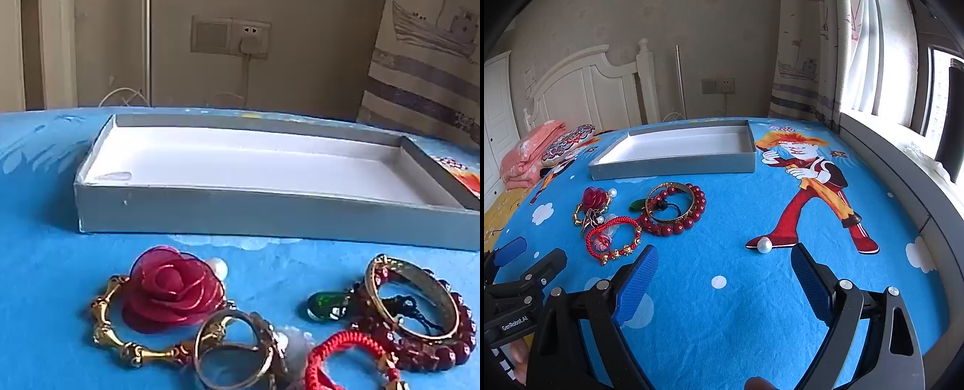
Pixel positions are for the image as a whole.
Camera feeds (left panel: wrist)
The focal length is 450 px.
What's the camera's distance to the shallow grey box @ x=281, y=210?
27.9 cm
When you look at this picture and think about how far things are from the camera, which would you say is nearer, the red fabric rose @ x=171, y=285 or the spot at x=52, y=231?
the red fabric rose @ x=171, y=285
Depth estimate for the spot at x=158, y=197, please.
26.6 cm
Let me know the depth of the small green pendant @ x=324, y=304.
22.3 cm
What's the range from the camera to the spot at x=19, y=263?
23.8 cm
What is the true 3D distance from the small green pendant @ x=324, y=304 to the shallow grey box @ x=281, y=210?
7.5 cm
